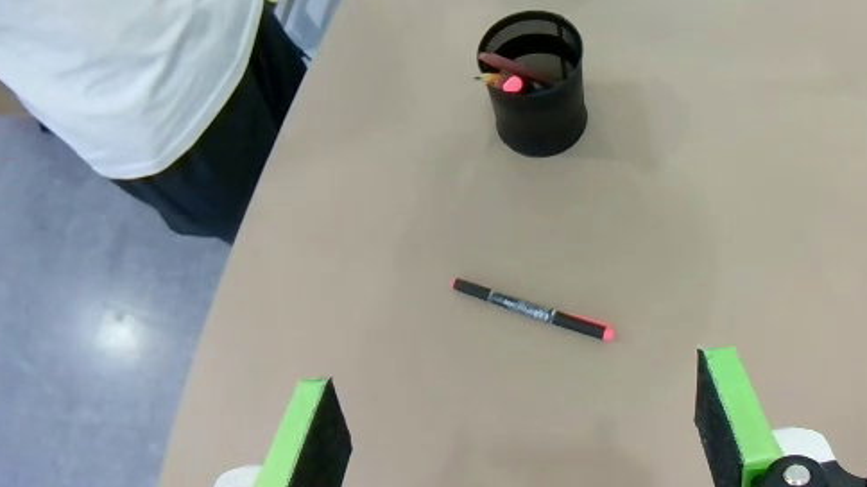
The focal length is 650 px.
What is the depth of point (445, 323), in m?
0.521
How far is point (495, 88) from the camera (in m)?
0.477
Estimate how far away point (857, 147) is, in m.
0.534
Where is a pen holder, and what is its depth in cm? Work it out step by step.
Position in the image: (540, 119)
Edges: (520, 12), (557, 153)
Size in pixels = sqrt((557 - 520)**2 + (153 - 12)**2) = 146 px
Physical size ~ 12.4 cm
Depth = focal length * physical size / size in pixels = 650 * 12.4 / 146 = 55.2 cm
